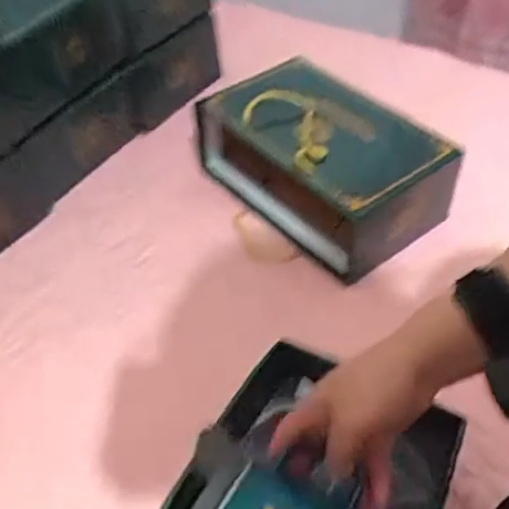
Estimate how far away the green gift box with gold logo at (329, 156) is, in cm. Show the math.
Opposite edges: (234, 84), (423, 235)
Actual size ≈ 28.4 cm
Size in the image = √((423 − 234)² + (235 − 84)²) = 242 px
Focal length ≈ 630 px
Distance from the camera = focal length × actual size / size in the image = 630 × 28.4 / 242 = 73.9 cm
